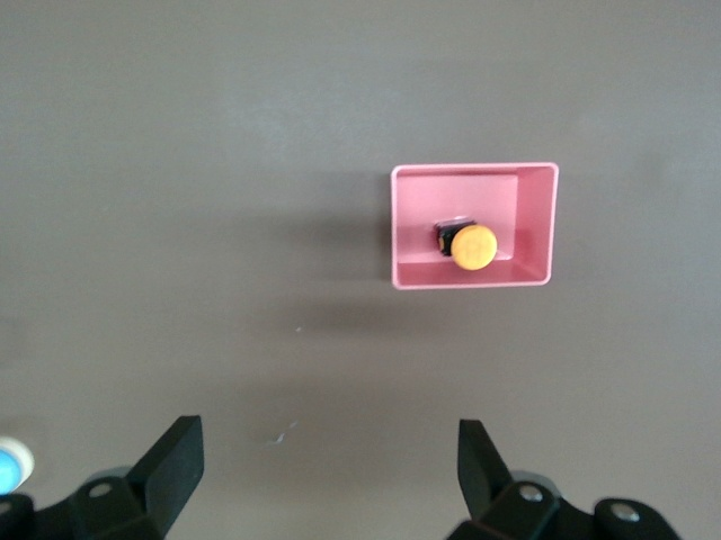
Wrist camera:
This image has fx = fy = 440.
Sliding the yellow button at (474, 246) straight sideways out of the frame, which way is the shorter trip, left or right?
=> right
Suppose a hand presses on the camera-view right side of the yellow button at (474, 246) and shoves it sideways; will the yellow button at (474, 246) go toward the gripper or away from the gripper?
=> toward the gripper
